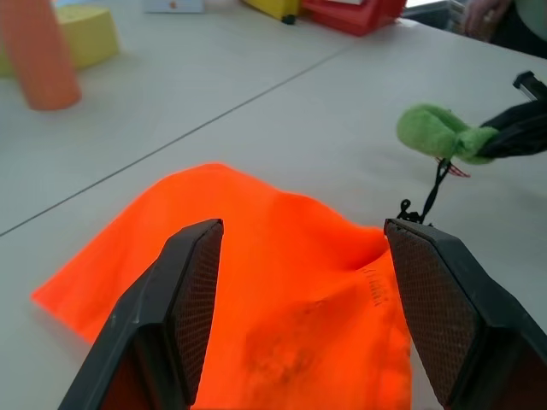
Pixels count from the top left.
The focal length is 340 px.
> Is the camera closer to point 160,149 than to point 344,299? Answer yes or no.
no
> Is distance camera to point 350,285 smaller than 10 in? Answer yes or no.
yes
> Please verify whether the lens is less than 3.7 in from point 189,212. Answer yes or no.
no
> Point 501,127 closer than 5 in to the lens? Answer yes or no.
no
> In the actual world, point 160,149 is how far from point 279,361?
approximately 9 in
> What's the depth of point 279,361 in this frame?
approximately 6 in
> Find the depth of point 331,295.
approximately 6 in
